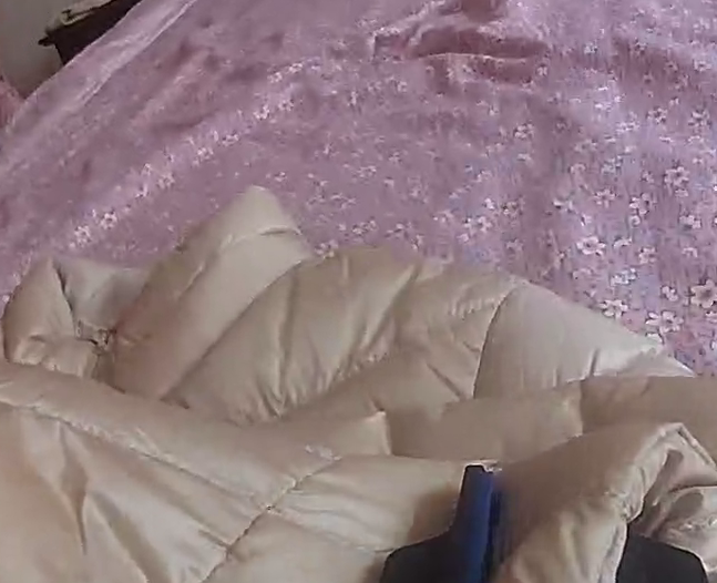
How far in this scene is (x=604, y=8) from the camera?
444 mm

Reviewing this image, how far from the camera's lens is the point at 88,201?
0.479 m

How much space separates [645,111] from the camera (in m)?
0.304

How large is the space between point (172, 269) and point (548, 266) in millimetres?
140

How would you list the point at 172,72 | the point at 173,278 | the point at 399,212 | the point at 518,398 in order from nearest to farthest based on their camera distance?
the point at 518,398, the point at 173,278, the point at 399,212, the point at 172,72

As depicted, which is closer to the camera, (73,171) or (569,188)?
(569,188)

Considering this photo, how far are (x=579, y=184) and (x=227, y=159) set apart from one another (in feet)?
0.808

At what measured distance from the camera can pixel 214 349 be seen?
22.0cm

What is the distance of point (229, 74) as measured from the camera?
2.073ft

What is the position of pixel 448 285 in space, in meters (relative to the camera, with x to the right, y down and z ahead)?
(0.026, -0.002, 0.195)

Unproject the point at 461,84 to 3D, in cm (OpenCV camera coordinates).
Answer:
(5.8, -12.6, 40.4)

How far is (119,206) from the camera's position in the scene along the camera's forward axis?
441 mm

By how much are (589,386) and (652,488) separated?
0.042 meters

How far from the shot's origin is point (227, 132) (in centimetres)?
47.4

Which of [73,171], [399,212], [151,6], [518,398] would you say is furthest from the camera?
[151,6]

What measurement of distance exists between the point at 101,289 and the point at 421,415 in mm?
200

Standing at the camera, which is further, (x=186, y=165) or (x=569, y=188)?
(x=186, y=165)

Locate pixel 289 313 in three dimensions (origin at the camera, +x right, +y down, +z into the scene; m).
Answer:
(-0.021, 0.006, 0.213)

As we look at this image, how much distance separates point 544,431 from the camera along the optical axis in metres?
0.137

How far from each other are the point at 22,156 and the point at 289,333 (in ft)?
2.356

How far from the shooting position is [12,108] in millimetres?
1608

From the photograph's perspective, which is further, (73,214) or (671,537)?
(73,214)

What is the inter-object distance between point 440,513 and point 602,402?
0.134 ft
